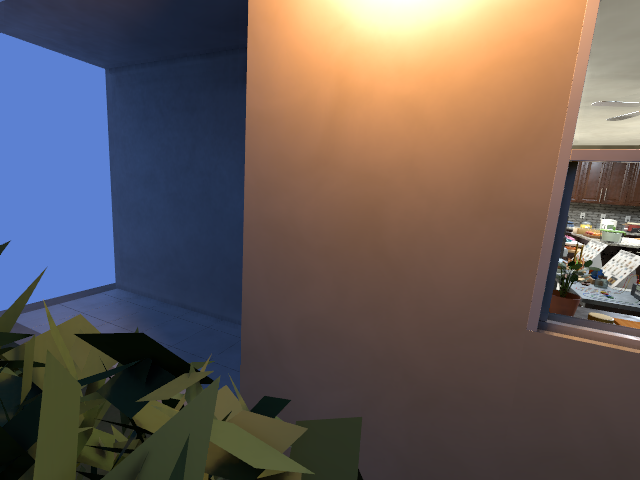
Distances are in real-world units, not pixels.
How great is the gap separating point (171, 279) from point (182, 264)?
25.8 cm

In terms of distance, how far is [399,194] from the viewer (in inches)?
46.65

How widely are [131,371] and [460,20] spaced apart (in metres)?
1.30

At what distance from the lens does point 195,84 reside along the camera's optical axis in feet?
9.59

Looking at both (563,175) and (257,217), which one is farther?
(257,217)

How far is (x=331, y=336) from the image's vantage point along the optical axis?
54.63 inches

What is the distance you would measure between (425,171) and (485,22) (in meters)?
0.49

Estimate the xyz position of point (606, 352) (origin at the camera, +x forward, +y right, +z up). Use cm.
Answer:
(97.8, 89.4, -35.1)

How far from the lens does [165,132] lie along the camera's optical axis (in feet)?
10.38

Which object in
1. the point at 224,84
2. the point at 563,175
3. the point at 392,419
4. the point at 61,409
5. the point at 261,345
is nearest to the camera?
the point at 61,409

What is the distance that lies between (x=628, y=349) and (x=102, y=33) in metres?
3.75

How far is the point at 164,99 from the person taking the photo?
3.11 metres

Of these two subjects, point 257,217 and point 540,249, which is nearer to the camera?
point 540,249

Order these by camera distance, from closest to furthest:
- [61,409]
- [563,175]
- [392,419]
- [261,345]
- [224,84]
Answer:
[61,409], [563,175], [392,419], [261,345], [224,84]

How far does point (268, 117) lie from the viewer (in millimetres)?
1383

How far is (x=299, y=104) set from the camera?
1312 millimetres

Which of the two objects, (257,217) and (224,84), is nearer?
(257,217)

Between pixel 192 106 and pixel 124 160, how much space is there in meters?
1.16

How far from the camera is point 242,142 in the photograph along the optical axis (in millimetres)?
2781

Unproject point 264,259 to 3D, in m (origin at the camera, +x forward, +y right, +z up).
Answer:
(1.489, -0.264, -0.093)

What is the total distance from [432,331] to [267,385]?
2.892 ft

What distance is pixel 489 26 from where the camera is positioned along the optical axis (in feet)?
3.28

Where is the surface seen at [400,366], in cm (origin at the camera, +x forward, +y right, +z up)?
(126.9, 32.6, -51.3)
